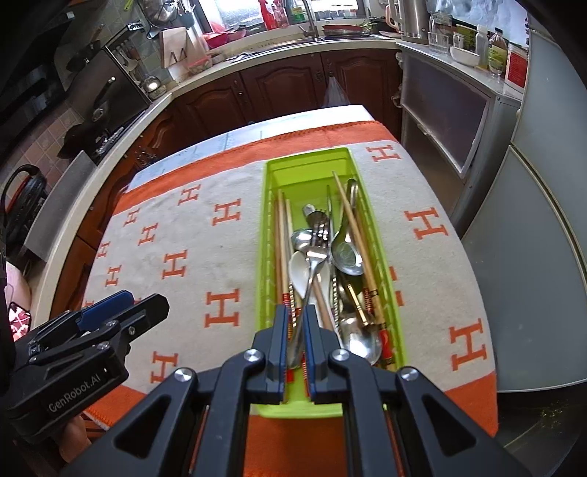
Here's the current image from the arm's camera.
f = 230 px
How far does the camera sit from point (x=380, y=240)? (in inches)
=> 7.6 inches
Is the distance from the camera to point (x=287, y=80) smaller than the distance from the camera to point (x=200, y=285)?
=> No
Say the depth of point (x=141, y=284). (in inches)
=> 11.7 inches
